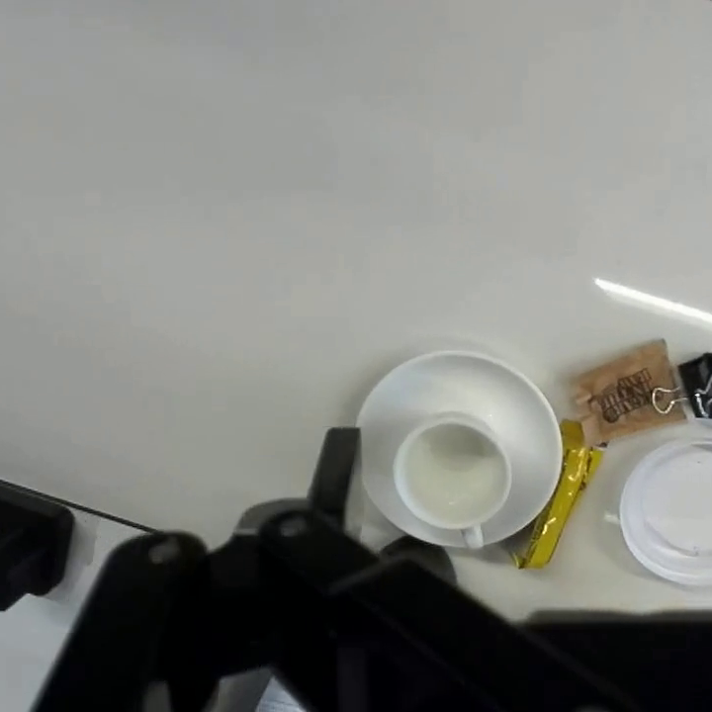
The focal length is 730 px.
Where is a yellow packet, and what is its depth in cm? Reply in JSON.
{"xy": [581, 458], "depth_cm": 42.2}
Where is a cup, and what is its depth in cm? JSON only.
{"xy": [454, 478], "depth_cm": 44.3}
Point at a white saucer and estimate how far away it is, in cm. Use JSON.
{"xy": [463, 382], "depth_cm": 42.0}
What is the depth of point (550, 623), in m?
0.09
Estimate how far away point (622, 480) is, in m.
0.43
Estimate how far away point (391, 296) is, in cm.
42.6
